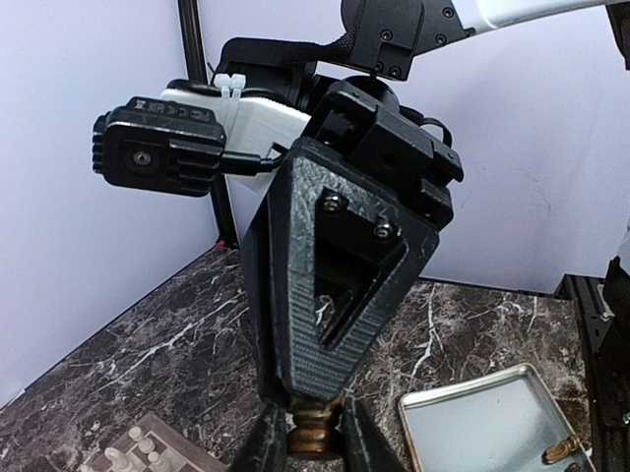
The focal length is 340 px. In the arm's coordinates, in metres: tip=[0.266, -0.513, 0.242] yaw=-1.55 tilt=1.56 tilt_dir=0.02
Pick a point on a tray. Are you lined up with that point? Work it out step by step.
Tray: pixel (490, 423)
Going straight down, the gripper lands at: (314, 416)
Gap right in the picture ≈ 0.161 m
Gap up in the picture ≈ 0.114 m, after correcting for the viewing angle (in raw pixels, the point is below the landing spot)
Picture right, in the arm's axes = (cos(yaw), sin(yaw)) = (cos(-1.55), sin(-1.55)) = (0.021, -1.000)
Picture up, in the arm's axes = (-sin(yaw), cos(yaw)) = (1.000, 0.021)
Move = gap right * picture right + gap up * picture up = 0.161 * (0.021, -1.000) + 0.114 * (1.000, 0.021) = (0.117, -0.159) m
Target = tip + move = (0.266, -0.513) + (0.117, -0.159) = (0.383, -0.672) m
Distance to move = sqrt(0.117^2 + (-0.159)^2) = 0.197 m
Lined up (within 0.02 m)? 0.197 >= 0.02, so no
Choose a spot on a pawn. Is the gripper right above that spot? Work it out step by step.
Pawn: pixel (154, 459)
Going straight down, the gripper lands at: (314, 416)
Gap right in the picture ≈ -0.166 m
Gap up in the picture ≈ 0.072 m, after correcting for the viewing angle (in raw pixels, the point is below the landing spot)
Picture right, in the arm's axes = (cos(yaw), sin(yaw)) = (cos(-1.55), sin(-1.55)) = (0.021, -1.000)
Picture up, in the arm's axes = (-sin(yaw), cos(yaw)) = (1.000, 0.021)
Move = gap right * picture right + gap up * picture up = -0.166 * (0.021, -1.000) + 0.072 * (1.000, 0.021) = (0.069, 0.168) m
Target = tip + move = (0.266, -0.513) + (0.069, 0.168) = (0.335, -0.345) m
Distance to move = sqrt(0.069^2 + 0.168^2) = 0.182 m
Lined up (within 0.02 m)? 0.182 >= 0.02, so no
